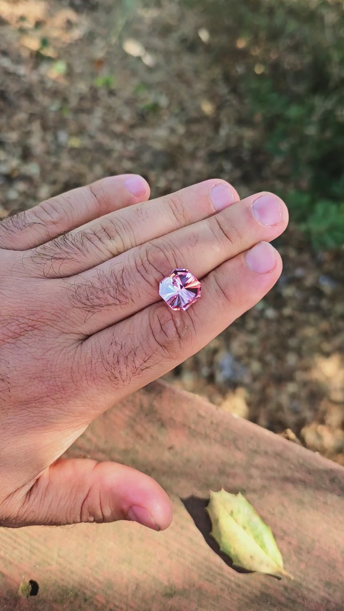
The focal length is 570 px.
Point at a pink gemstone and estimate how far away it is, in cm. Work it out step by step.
Pixel: (180, 290)
Opposite edges: (160, 296), (199, 281)
Span in pixels = sqrt((199 - 160)**2 + (296 - 281)**2) = 42 px
Physical span ~ 1.6 cm
Distance from the camera = focal length * physical span / span in pixels = 570 * 1.6 / 42 = 21.7 cm
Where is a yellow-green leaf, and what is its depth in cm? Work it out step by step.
Pixel: (243, 534)
Opposite edges: (211, 490), (276, 575)
Span in pixels = sqrt((276 - 211)**2 + (575 - 490)**2) = 107 px
Physical span ~ 3.9 cm
Distance from the camera = focal length * physical span / span in pixels = 570 * 3.9 / 107 = 20.8 cm
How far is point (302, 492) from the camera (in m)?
0.21
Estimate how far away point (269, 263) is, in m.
0.22
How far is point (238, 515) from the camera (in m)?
0.21
